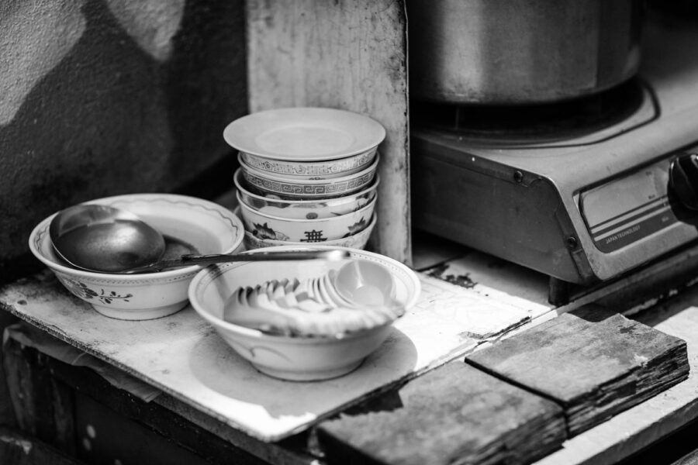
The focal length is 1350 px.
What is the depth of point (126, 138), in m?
1.277
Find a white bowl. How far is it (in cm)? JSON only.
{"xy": [291, 346], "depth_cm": 99.1}
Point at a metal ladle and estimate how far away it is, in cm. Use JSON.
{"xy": [137, 243], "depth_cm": 114.5}
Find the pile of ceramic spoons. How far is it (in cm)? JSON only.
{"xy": [316, 303], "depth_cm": 103.3}
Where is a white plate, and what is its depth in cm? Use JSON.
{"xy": [304, 133], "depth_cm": 119.3}
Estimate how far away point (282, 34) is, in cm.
123.1
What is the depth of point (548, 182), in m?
1.123
